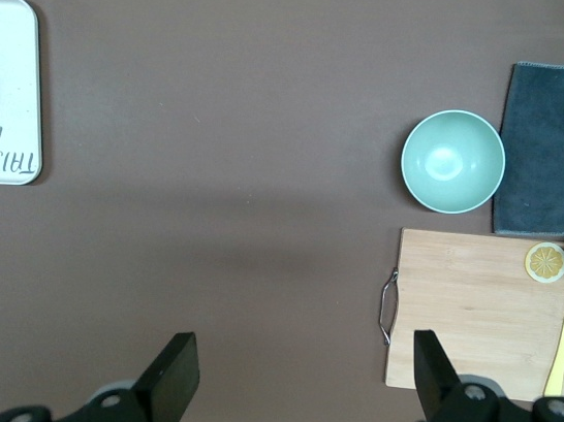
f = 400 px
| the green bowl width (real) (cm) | 13.3 |
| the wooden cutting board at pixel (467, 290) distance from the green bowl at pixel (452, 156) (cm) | 19.3 |
